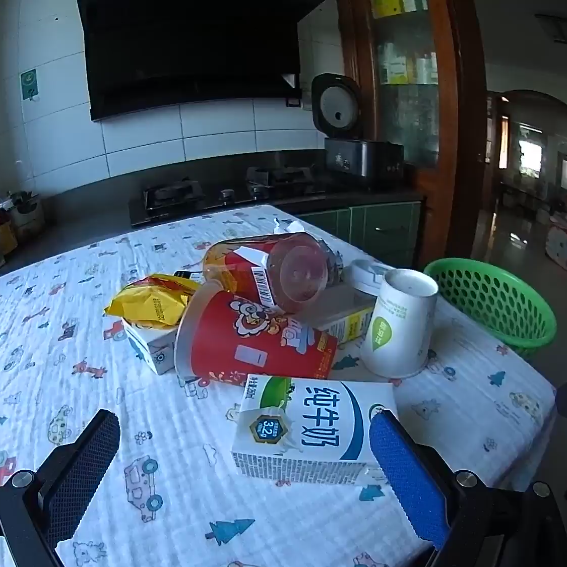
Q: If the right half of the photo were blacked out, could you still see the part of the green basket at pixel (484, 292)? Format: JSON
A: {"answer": "no"}
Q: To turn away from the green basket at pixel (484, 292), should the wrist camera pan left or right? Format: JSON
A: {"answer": "left"}
